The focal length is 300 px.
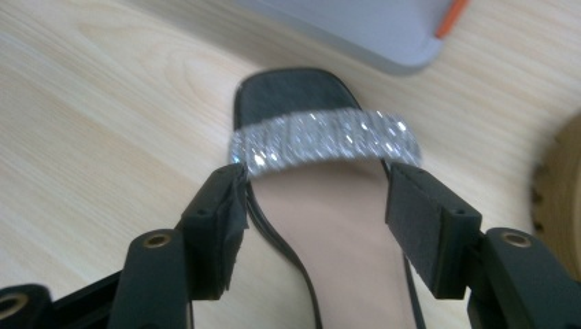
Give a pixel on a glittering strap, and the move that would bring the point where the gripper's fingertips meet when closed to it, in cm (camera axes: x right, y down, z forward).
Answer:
(325,143), offset (0.9, -1.7, 3.7)

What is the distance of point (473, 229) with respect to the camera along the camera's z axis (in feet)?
0.23

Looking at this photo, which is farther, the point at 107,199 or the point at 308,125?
the point at 107,199

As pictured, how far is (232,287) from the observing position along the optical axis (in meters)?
0.17

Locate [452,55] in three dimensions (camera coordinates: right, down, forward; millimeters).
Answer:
(111, -74, 201)

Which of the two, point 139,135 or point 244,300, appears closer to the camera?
point 244,300

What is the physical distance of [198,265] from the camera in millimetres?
72

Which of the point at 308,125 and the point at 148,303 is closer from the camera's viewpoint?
the point at 148,303

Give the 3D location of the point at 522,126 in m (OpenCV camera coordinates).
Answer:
(0.146, -0.024, 0.186)

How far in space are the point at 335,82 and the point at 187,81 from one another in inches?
3.94

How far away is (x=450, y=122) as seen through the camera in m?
0.19

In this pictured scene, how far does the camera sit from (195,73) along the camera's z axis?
0.671 ft

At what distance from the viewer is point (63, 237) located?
0.587 feet

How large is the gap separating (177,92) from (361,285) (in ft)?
0.55

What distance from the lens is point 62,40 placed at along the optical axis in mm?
216

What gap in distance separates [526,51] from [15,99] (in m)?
0.35

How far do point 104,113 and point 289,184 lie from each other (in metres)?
0.13

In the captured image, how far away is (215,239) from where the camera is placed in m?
0.07
